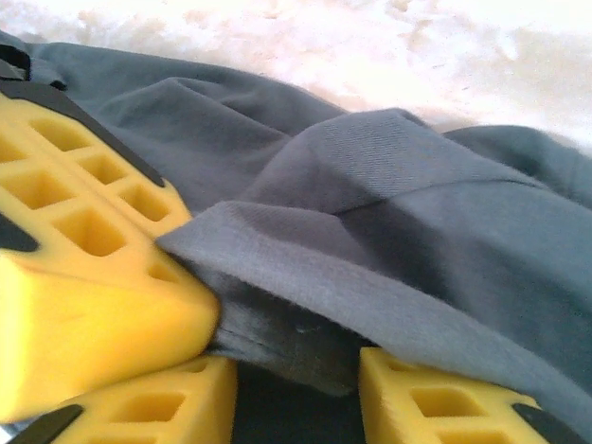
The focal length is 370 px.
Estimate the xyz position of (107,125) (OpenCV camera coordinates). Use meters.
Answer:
(-0.125, -0.064, 0.247)

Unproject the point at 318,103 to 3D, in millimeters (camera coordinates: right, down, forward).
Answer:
(13, -65, 206)

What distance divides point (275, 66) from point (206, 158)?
0.256 feet

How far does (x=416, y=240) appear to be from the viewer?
11.1 centimetres

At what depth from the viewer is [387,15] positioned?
221 mm

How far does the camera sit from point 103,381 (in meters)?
0.066

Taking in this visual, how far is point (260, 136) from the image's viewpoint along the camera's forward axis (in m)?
0.203

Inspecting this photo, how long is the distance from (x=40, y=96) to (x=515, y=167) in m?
0.153

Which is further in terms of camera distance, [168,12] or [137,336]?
[168,12]

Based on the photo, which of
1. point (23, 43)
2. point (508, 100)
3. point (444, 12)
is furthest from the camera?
point (23, 43)

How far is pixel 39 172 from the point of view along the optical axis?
0.069m

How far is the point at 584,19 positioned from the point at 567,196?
0.385 ft

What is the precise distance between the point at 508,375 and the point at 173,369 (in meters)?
0.064

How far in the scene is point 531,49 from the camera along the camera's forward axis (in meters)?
0.184

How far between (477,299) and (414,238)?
24 mm

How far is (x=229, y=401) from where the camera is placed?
8.4 centimetres

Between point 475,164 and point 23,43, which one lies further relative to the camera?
point 23,43

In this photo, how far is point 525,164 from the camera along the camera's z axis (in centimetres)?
13.8

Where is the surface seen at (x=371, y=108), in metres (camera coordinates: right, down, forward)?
(0.041, -0.062, 0.203)

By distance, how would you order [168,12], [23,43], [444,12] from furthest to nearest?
[23,43] → [168,12] → [444,12]

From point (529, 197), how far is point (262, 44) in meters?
0.201

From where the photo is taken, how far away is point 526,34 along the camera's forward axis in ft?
0.616

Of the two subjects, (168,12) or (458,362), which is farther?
(168,12)
